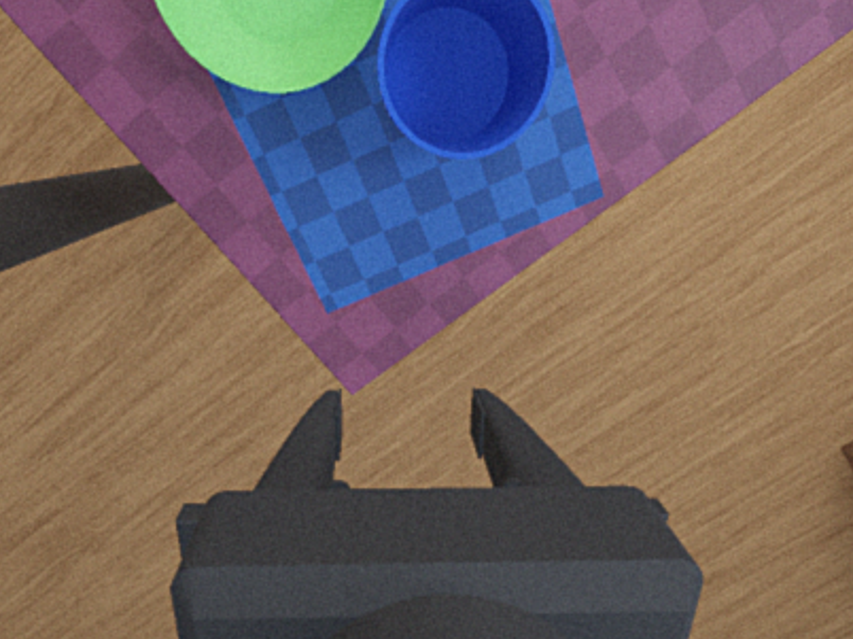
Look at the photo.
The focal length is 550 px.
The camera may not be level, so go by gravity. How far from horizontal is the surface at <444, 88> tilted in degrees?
0

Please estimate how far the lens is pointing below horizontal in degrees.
70

